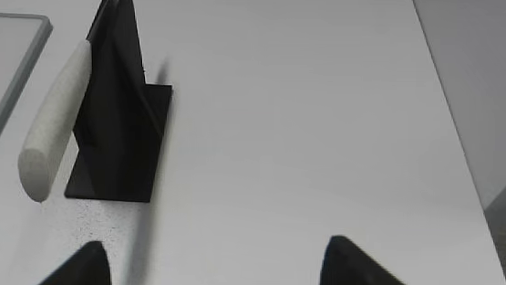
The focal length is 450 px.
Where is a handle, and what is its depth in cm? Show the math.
Position in the image: (48, 136)
Opposite edges: (38, 112), (73, 125)
Size in the image = √((73 − 38)² + (125 − 112)²) = 37 px
True size ≈ 2.3 cm
Depth = focal length × true size / size in the image = 450 × 2.3 / 37 = 28.0 cm
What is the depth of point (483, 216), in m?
0.405
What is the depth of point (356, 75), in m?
0.516
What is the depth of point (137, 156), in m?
0.439
